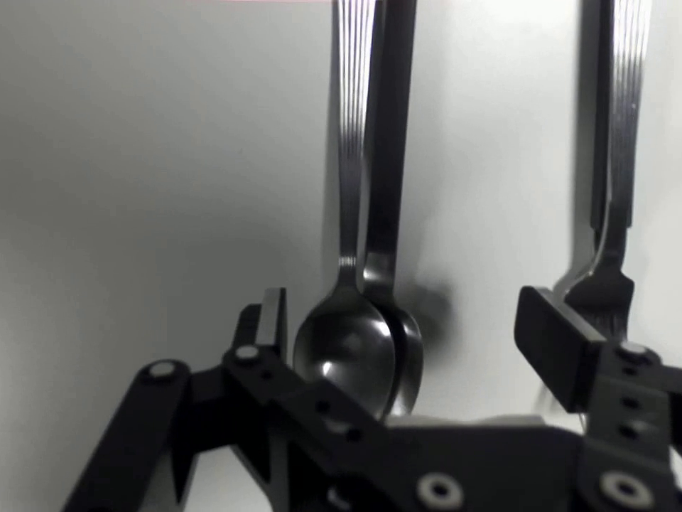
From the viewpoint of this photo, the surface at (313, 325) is 19.3 centimeters away.
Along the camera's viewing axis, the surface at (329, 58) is 16.9 centimeters out.
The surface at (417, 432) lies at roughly 9.2 centimeters from the camera.
